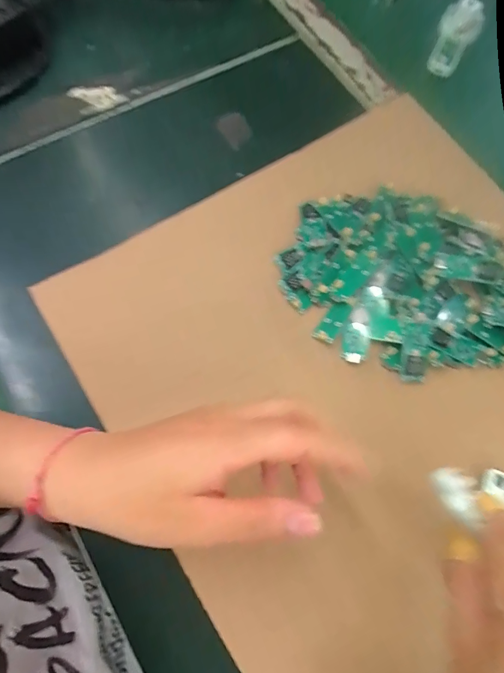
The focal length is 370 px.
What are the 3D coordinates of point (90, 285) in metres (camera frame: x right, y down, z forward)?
(-0.131, -0.039, 0.313)

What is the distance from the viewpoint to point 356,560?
0.761ft

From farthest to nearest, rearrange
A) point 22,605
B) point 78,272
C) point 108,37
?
point 108,37
point 78,272
point 22,605

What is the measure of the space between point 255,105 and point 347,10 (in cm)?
21.2

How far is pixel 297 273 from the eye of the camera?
301 mm

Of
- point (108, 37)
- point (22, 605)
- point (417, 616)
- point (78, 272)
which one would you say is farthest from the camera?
point (108, 37)

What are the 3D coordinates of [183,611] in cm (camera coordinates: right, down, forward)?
(-4.7, 19.2, 24.4)

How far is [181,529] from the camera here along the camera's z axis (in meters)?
0.159

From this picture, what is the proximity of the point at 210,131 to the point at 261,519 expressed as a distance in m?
0.417

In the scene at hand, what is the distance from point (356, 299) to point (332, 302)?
0.019 metres

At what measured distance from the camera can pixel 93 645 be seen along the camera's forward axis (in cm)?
21.8

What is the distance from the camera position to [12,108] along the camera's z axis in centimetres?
36.9

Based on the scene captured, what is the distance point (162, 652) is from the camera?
0.233m

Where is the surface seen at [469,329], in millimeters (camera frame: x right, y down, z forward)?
(170, -4, 282)

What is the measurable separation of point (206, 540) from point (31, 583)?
0.122m

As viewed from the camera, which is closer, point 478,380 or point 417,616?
point 417,616

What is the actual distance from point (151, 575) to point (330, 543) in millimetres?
127

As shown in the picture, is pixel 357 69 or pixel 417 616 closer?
pixel 417 616

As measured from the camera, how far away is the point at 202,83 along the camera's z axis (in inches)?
15.27

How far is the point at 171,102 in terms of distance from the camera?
38.5 cm

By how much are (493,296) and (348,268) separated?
11.9 centimetres

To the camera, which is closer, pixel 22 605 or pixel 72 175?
pixel 22 605

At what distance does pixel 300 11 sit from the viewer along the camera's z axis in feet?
1.384
